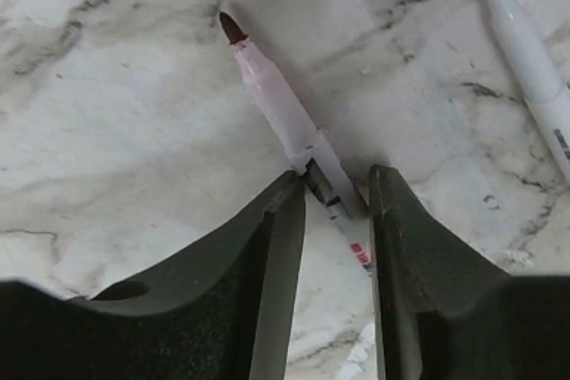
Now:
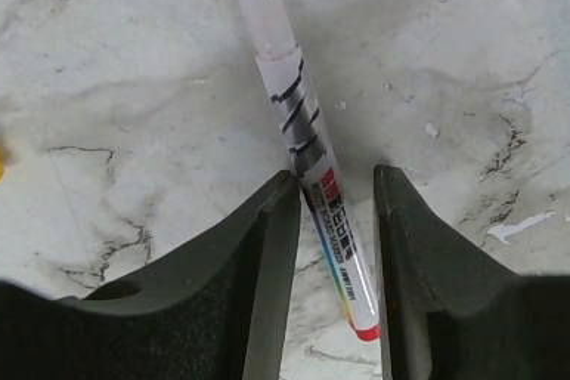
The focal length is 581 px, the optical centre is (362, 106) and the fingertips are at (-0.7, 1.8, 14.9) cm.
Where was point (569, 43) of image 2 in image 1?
[462, 149]
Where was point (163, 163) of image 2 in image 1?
[102, 244]
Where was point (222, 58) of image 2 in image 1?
[146, 160]
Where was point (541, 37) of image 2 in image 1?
[435, 144]
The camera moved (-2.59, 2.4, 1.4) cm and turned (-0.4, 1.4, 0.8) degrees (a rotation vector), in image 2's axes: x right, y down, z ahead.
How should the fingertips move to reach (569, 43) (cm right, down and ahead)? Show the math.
In image 1: (462, 149)
Lens distortion: small
Without the rotation = (462, 149) rotated by (0.4, -1.4, -0.8) degrees = (448, 143)
Shift in x = 448 - 569 = -121 px
Pixels from centre = 448 - 362 = 86 px
Depth = (focal length * move right - pixels from centre * move ahead) / shift = (581 * (-2.59) - 86 * 1.4) / (-121) = (-1504.79 - 120.4) / (-121) = -1625.19 / (-121) = 13.4 cm
Right of the camera = (x - centre x) * depth / focal length = (569 - 362) * 13.4 / 581 = 4.8 cm
Down from the camera = (y - centre y) * depth / focal length = (43 - 106) * 13.4 / 581 = -1.5 cm
From the fingertips = (right, down, depth) - fingertips = (4.8, -1.5, 13.4) - (-0.7, 1.8, 14.9) = (5.5, -3.3, -1.5) cm
Between the fingers? no
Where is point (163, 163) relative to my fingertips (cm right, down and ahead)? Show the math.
In image 1: (102, 244)
Lens distortion: small
Without the rotation = (102, 244) rotated by (0.4, -1.4, -0.8) degrees = (87, 245)
Shift in y = 245 - 163 = 82 px
Pixels from centre = 245 - 106 = 139 px
Depth = (focal length * move down - pixels from centre * move ahead) / shift = (581 * 2.4 - 139 * 1.4) / 82 = (1394.4 - 194.6) / 82 = 1199.8 / 82 = 14.6 cm
Right of the camera = (x - centre x) * depth / focal length = (163 - 362) * 14.6 / 581 = -5.0 cm
Down from the camera = (y - centre y) * depth / focal length = (163 - 106) * 14.6 / 581 = 1.4 cm
From the fingertips = (right, down, depth) - fingertips = (-5.0, 1.4, 14.6) - (-0.7, 1.8, 14.9) = (-4.3, -0.4, -0.3) cm
Between the fingers? maybe
